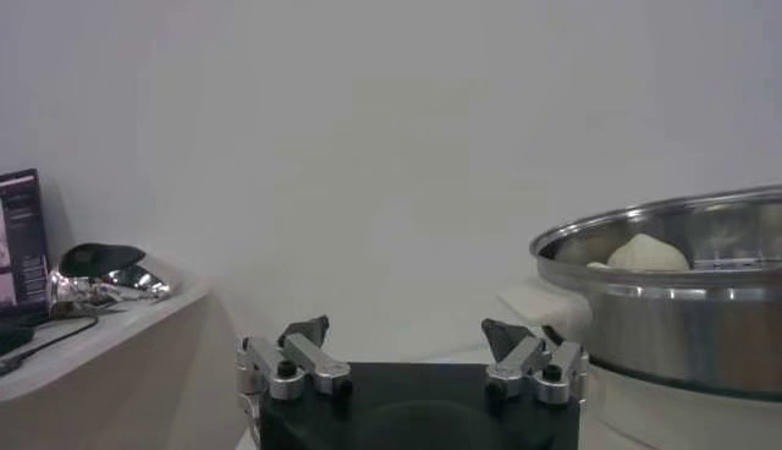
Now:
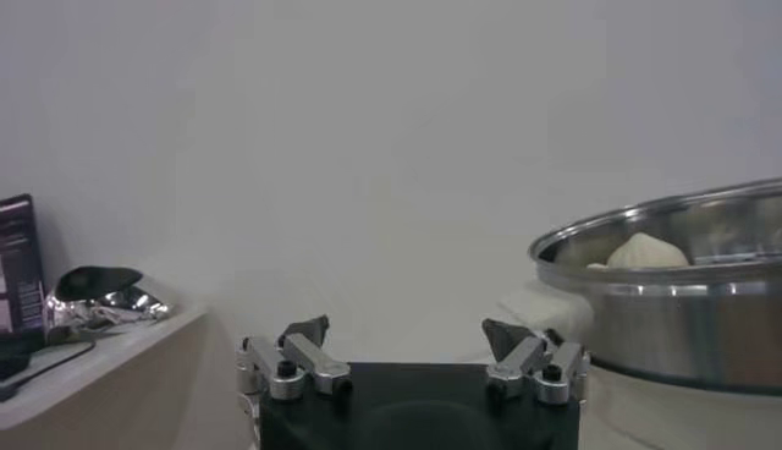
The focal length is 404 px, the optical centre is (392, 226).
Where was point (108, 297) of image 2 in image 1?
[111, 275]
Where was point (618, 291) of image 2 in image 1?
[617, 291]
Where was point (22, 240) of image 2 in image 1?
[27, 214]
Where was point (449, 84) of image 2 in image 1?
[458, 76]
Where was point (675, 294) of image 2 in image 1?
[673, 296]
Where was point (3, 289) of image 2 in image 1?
[6, 261]
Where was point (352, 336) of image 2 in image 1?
[351, 327]
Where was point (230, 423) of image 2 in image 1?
[227, 403]
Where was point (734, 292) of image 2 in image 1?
[732, 298]
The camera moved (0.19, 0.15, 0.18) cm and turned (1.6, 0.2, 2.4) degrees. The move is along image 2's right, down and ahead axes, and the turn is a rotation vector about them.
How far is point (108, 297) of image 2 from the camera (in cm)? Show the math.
Match in image 1: (111, 275)
Lens distortion: small
Without the rotation = (111, 275) rotated by (-1.6, -0.2, -2.4) degrees = (110, 298)
Parallax in x = 110 − 108 = 2 px, too small to triangulate
Depth ≈ 59.8 cm
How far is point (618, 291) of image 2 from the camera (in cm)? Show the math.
Match in image 1: (617, 291)
Lens distortion: small
Without the rotation = (617, 291) rotated by (-1.6, -0.2, -2.4) degrees = (619, 293)
Parallax in y = 293 − 291 = 2 px, too small to triangulate
Depth ≈ 24.7 cm
